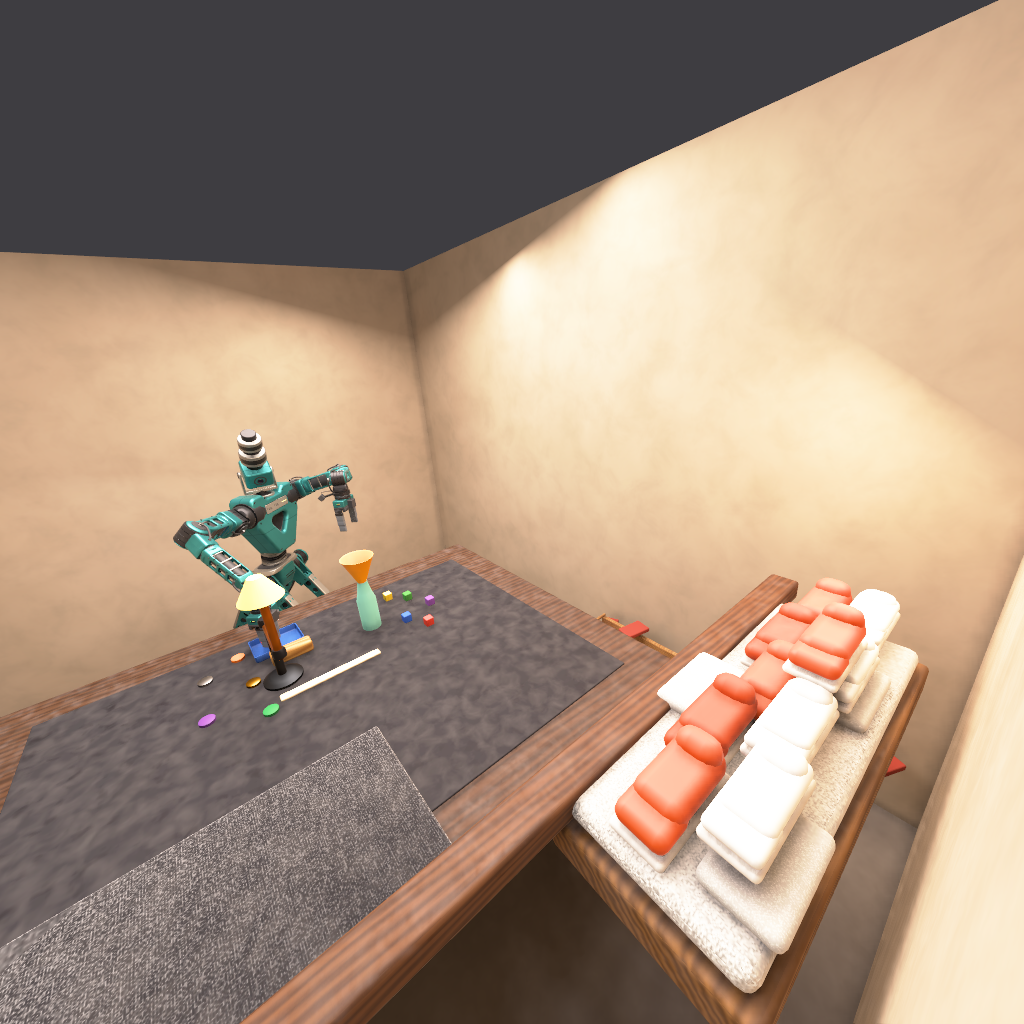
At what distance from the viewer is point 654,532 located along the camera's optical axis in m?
1.967

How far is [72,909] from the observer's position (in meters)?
0.787

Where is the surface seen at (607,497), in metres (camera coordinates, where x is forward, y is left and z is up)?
(2.133, -0.482, 0.073)

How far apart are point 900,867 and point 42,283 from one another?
419.9cm

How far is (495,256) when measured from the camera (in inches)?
89.55

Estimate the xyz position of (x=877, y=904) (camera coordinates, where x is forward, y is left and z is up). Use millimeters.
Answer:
(1273, -1102, -1183)

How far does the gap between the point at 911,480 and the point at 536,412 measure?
1.604m

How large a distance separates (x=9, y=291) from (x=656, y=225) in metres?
2.902

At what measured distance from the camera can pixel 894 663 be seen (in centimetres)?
96.8

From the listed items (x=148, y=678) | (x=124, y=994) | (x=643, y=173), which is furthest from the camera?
(x=643, y=173)

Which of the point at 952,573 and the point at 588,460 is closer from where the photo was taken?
the point at 952,573

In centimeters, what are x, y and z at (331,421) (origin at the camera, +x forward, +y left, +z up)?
(297.7, 127.2, 63.8)

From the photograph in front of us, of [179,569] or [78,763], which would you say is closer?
[78,763]

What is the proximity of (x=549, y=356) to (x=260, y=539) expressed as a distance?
1.634 metres

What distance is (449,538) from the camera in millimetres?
3698

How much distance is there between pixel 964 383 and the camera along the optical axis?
1080mm

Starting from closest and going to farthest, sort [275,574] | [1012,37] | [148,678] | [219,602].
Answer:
1. [1012,37]
2. [148,678]
3. [275,574]
4. [219,602]

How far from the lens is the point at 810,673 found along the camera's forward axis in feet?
2.608

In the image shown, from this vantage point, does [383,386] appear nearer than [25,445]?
No

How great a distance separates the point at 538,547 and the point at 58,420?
8.658 feet

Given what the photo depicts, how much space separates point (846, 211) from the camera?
1161 mm

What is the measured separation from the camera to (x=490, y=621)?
154.8 cm

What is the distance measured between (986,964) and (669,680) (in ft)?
2.629
